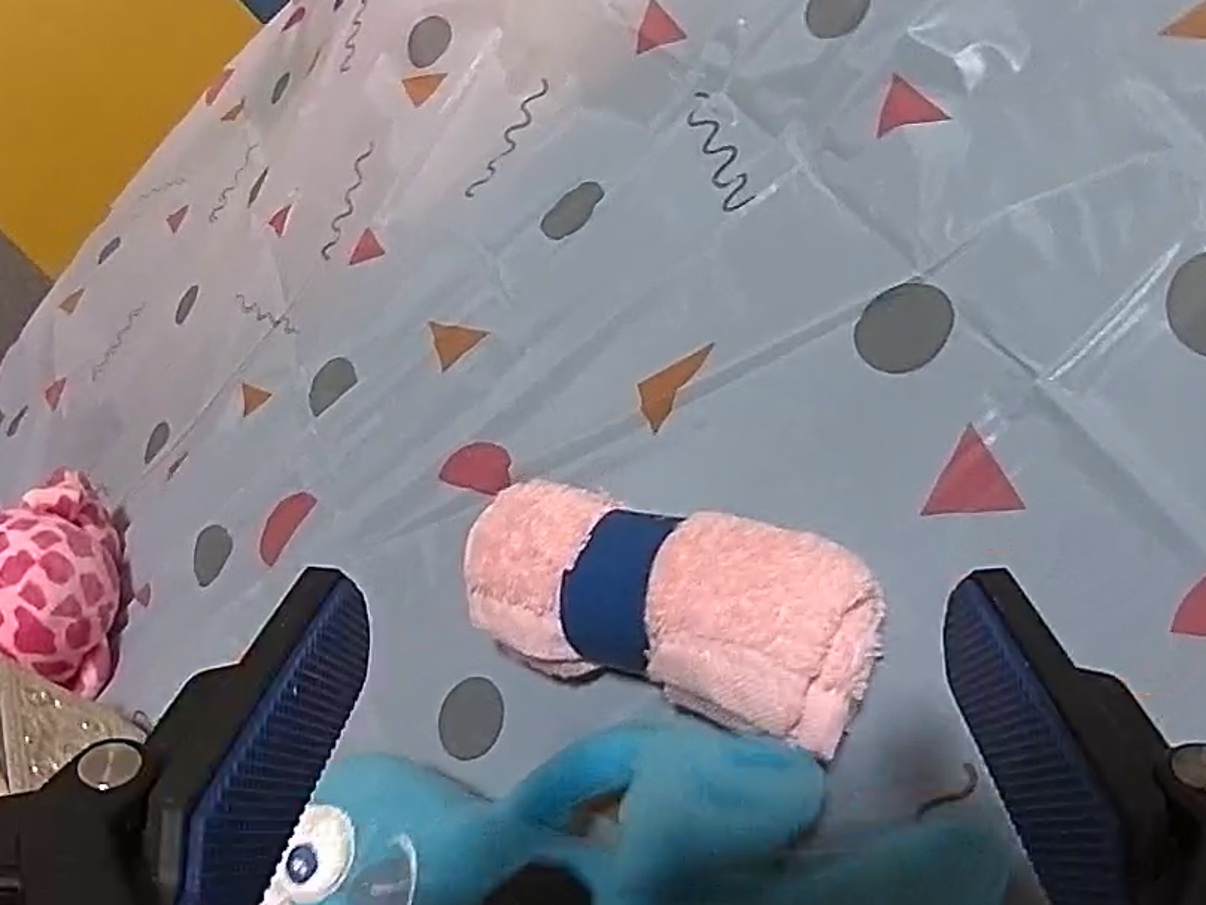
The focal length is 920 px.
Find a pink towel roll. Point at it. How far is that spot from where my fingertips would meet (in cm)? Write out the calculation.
Where the fingertips would meet: at (660, 577), depth ~ 12.9 cm
Pink towel roll: at (752, 620), depth ~ 19.5 cm
Forward = object depth - fingertip depth = 19.5 - 12.9 = 6.6 cm
Right of the fingertips ~ 2.1 cm
Down from the fingertips ~ 2.9 cm
Straight-line distance = sqrt(forward**2 + right**2 + down**2) = sqrt(6.6**2 + 2.1**2 + 2.9**2) = 7.5 cm
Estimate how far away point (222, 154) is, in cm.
66.9
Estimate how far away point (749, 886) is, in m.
0.16
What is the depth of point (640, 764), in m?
0.18
